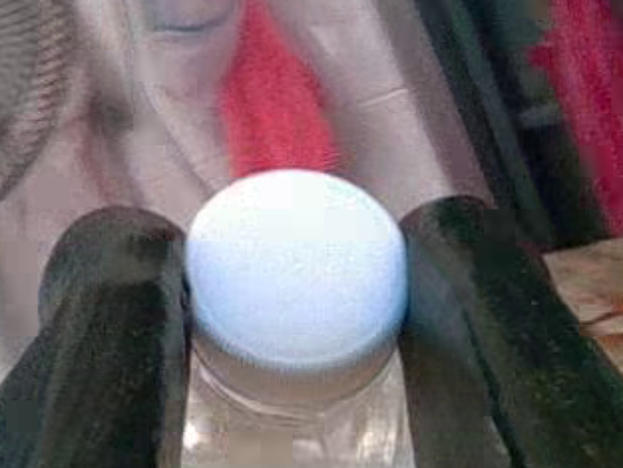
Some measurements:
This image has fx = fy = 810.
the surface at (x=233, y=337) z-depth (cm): 9.1
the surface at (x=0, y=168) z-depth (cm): 60.7
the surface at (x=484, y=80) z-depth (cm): 88.8
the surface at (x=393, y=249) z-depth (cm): 9.6
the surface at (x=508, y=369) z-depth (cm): 7.0
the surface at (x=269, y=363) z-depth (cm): 9.0
